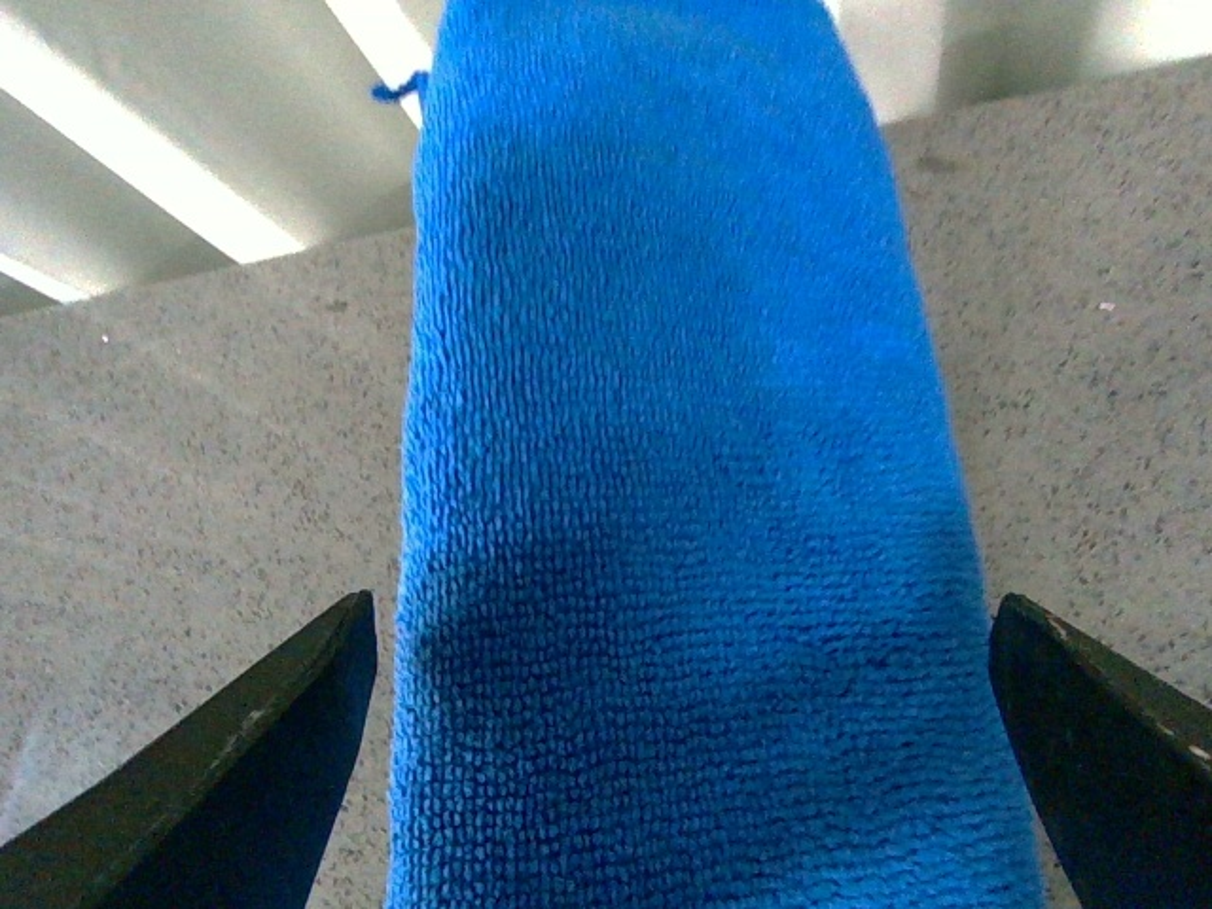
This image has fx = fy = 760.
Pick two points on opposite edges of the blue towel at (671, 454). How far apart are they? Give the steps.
True size ≈ 9.6 cm
Opposite edges: (404, 454), (957, 454)
Size in the image = 957 - 404 = 553 px
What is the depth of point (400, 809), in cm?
9.8
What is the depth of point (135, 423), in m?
0.403
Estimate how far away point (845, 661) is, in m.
0.110
